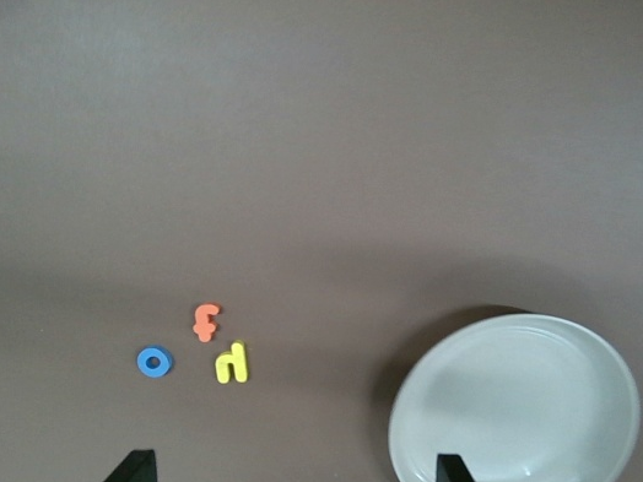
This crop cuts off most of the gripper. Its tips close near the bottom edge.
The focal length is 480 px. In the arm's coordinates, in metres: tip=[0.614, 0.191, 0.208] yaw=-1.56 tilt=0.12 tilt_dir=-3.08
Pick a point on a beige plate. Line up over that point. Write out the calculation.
Beige plate: pixel (513, 420)
Going straight down, the gripper lands at: (313, 303)
Gap right in the picture ≈ 0.165 m
Gap up in the picture ≈ -0.103 m
Picture right, in the arm's axes = (cos(yaw), sin(yaw)) = (cos(-1.56), sin(-1.56)) = (0.011, -1.000)
Picture up, in the arm's axes = (-sin(yaw), cos(yaw)) = (1.000, 0.011)
Move = gap right * picture right + gap up * picture up = 0.165 * (0.011, -1.000) + (-0.103) * (1.000, 0.011) = (-0.101, -0.166) m
Target = tip + move = (0.614, 0.191) + (-0.101, -0.166) = (0.513, 0.025) m
Length of the move = sqrt((-0.101)^2 + (-0.166)^2) = 0.194 m
Already lined up (within 0.02 m)? 0.194 >= 0.02, so no
